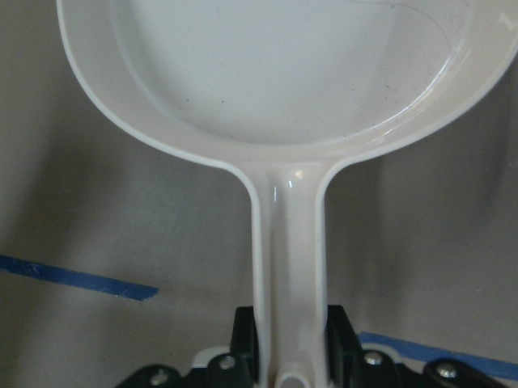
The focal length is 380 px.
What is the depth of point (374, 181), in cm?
23.7
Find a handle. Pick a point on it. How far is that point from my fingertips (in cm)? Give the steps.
Where the fingertips would meet: at (288, 329), depth ≈ 16.0 cm
Handle: at (286, 191), depth ≈ 16.4 cm
Forward = object depth − fingertip depth = 16.4 − 16.0 = 0.4 cm
Right of the fingertips ≈ 0.0 cm
Down from the fingertips ≈ -5.9 cm
Straight-line distance = √(forward² + right² + down²) = √(0.4² + 0.0² + (-5.9)²) = 5.9 cm
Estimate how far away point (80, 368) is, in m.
0.26
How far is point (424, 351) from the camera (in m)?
0.24
